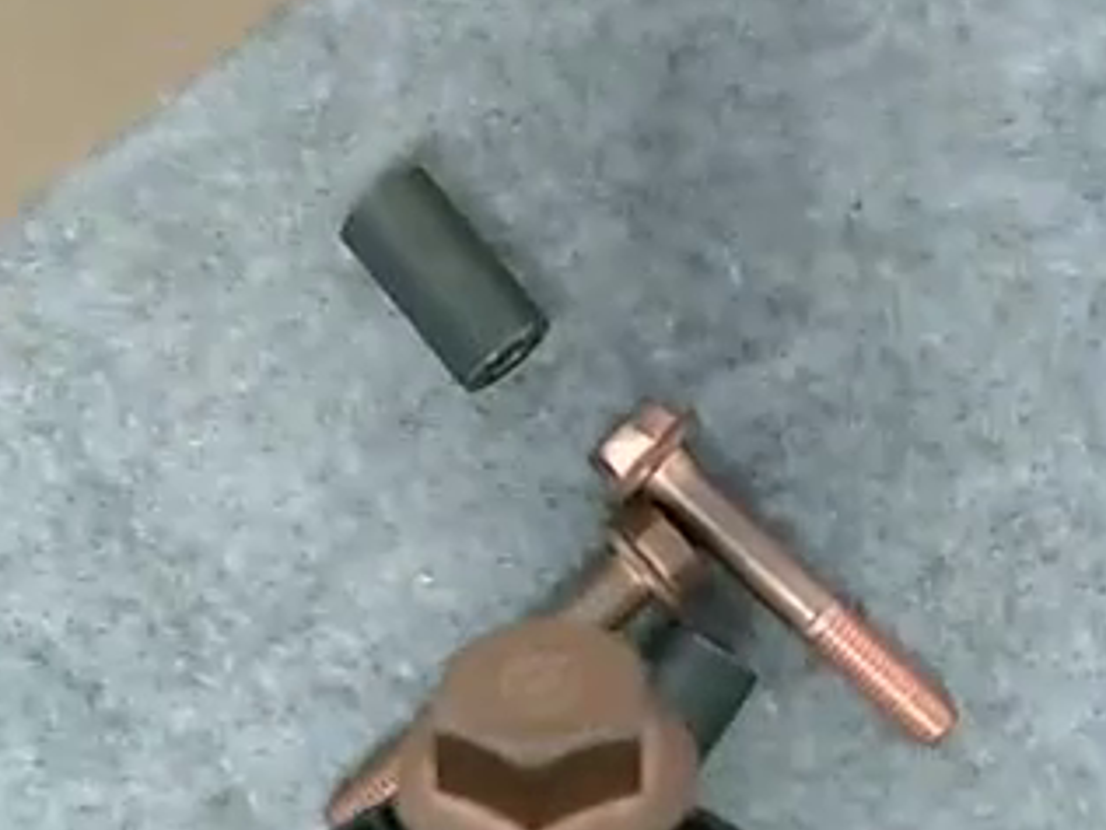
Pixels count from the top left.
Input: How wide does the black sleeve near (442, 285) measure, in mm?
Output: 18
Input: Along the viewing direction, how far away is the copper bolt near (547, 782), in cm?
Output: 12.3
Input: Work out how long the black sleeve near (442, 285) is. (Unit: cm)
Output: 3.7
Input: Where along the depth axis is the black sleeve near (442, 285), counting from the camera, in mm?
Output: 253
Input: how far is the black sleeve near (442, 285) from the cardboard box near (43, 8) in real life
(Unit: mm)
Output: 69
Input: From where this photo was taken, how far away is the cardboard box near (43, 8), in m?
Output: 0.218
